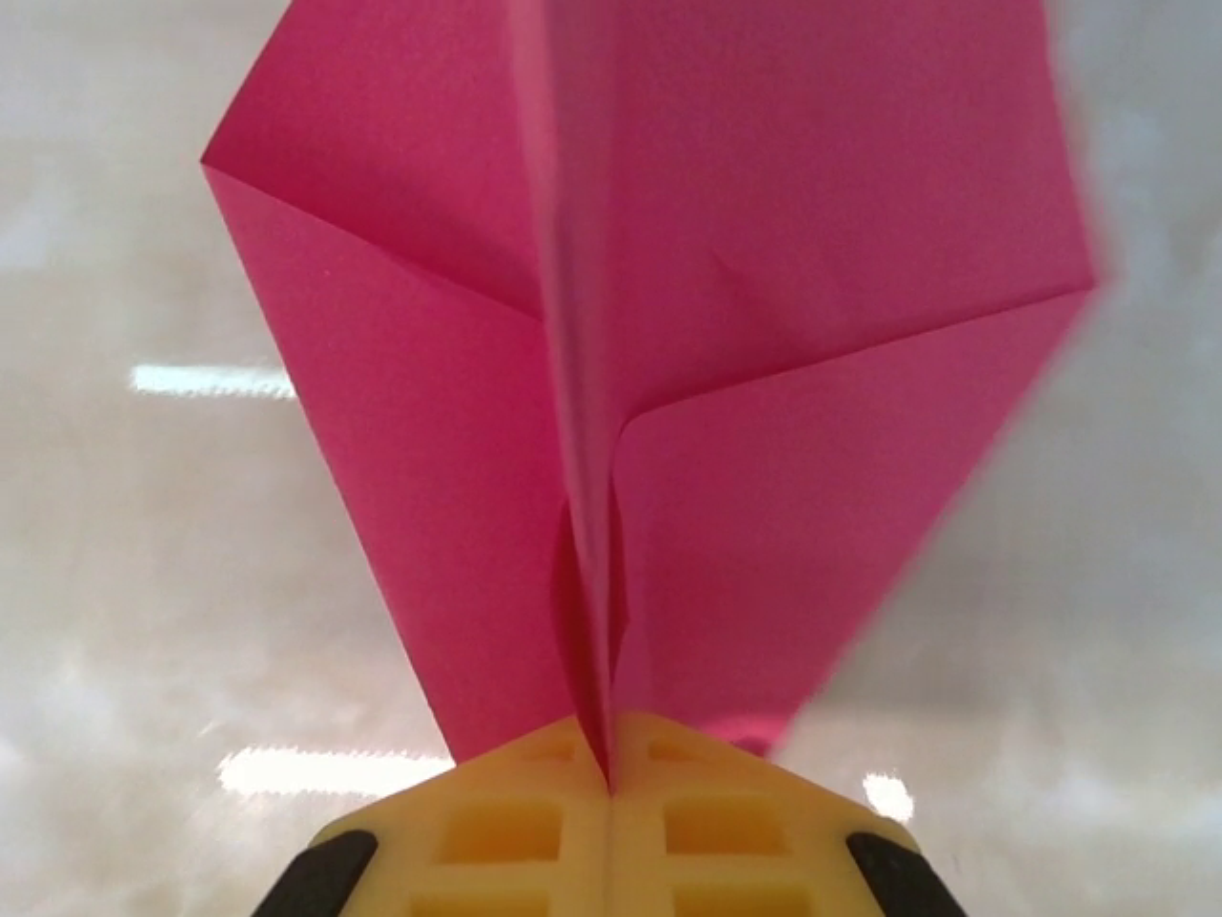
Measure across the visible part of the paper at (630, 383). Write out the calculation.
Actual span ~ 9.0 cm
Edges: (294, 383), (1030, 383)
Span in pixels = 1030 - 294 = 736 px
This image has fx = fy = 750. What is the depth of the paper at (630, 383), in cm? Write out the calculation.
Distance = focal length * actual span / span in pixels = 750 * 9.0 / 736 = 9.2 cm
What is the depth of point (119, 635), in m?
0.103
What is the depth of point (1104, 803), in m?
0.100
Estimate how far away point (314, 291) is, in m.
0.092
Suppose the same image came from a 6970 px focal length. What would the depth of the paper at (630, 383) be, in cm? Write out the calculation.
Distance = focal length * actual span / span in pixels = 6970 * 9.0 / 736 = 85.2 cm
